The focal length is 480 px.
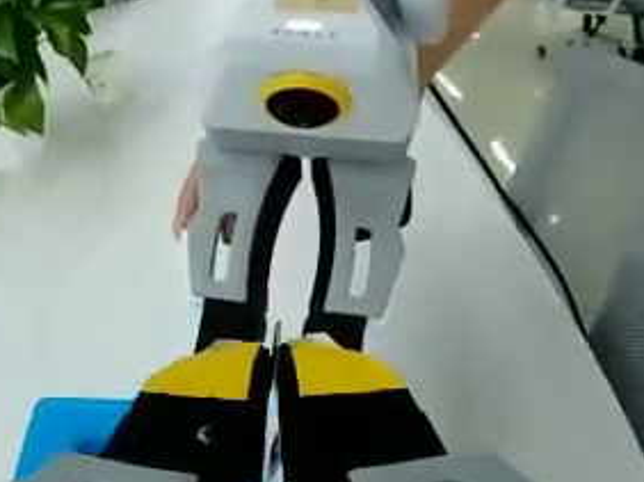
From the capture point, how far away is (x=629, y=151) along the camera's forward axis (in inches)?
13.02

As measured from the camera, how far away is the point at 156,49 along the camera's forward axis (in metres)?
0.979

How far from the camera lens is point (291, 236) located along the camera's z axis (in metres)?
0.453

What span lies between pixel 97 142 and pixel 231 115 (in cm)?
58.9

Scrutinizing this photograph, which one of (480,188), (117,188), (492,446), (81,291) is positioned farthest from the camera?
(117,188)

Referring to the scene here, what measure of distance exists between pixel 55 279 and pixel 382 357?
12.55 inches

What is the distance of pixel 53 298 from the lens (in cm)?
41.0

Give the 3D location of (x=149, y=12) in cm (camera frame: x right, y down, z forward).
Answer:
(-53.8, -70.0, 130.7)

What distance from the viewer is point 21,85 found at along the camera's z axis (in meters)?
0.509

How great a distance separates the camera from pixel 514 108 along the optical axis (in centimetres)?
216.3

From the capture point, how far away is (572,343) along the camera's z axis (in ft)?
1.047

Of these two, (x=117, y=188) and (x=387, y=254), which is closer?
(x=387, y=254)

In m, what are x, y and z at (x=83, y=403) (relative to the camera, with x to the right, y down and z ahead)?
(-0.142, 0.109, 0.264)

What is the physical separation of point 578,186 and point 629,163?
0.056 metres

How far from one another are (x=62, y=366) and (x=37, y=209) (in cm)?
26.9

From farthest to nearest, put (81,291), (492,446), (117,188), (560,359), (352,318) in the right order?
(117,188) → (81,291) → (560,359) → (492,446) → (352,318)

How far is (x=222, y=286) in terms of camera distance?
181 mm

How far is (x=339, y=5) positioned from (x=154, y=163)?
0.502 meters

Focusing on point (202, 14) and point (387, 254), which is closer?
point (387, 254)

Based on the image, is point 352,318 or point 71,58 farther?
point 71,58

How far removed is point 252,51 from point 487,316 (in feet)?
0.956

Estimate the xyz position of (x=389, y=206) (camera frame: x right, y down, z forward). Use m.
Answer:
(0.026, -0.013, 0.185)

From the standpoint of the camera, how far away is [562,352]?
12.39 inches
